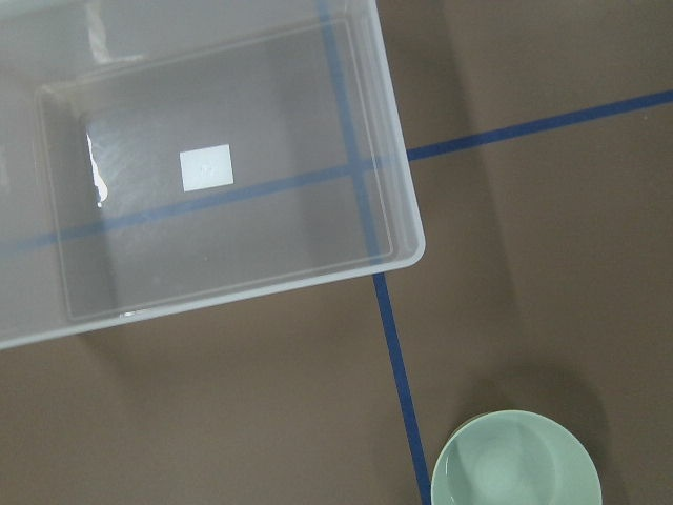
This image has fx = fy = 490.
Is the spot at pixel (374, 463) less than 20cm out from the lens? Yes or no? No.
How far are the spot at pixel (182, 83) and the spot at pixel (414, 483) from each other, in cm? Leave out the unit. 39.2
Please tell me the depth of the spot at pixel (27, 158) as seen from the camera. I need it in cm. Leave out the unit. 42.7
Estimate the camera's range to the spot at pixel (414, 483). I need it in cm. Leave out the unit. 39.3
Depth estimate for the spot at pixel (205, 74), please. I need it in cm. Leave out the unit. 43.2
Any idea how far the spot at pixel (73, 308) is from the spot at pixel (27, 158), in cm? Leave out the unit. 13.8
